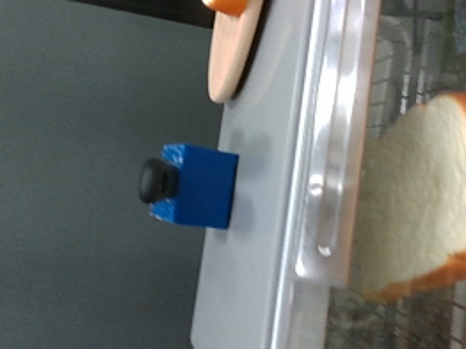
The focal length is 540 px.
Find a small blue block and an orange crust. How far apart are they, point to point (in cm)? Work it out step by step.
Small blue block: at (200, 202), depth ≈ 34.5 cm
Orange crust: at (230, 0), depth ≈ 33.2 cm
Gap in the image plane ≈ 12.6 cm
Depth gap = 34.5 − 33.2 = 1.3 cm
Total distance = √(gap in the image plane² + depth gap²) = √(12.6² + 1.3²) = 12.7 cm
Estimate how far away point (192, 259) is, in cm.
62.9
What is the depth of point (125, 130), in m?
0.58
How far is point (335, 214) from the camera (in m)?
0.21
